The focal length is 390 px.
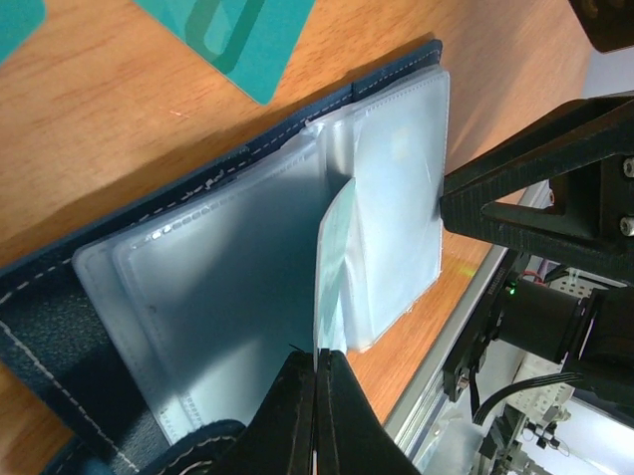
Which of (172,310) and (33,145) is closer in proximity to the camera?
(33,145)

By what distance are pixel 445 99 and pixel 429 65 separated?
0.050 ft

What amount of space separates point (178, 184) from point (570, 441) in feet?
13.979

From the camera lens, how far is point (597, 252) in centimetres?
14.2

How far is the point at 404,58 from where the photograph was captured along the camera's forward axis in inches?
5.20

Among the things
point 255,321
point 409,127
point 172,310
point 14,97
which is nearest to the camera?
point 14,97

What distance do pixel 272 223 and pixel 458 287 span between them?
0.221 meters

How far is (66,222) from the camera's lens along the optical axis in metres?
0.068

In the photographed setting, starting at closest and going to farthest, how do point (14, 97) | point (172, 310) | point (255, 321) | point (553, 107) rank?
point (14, 97) < point (172, 310) < point (255, 321) < point (553, 107)

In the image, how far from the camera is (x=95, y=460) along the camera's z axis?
3.28 inches

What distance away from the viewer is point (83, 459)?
0.267 feet

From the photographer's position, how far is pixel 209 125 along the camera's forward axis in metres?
0.084

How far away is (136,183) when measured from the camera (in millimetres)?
75

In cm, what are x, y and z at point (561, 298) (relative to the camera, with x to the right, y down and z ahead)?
(21.2, 5.3, 33.7)

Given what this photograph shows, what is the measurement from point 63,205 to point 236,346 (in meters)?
0.056

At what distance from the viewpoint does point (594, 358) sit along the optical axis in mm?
298

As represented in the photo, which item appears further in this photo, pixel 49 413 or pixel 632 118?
pixel 632 118

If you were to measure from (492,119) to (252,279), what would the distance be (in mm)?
194

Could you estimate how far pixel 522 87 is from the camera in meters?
0.256

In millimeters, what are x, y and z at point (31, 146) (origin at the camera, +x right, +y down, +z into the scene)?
(-45, -14, 60)

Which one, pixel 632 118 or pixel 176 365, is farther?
pixel 632 118

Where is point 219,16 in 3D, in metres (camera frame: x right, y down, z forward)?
(-0.019, -0.044, 0.077)

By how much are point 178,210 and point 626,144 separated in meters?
0.139
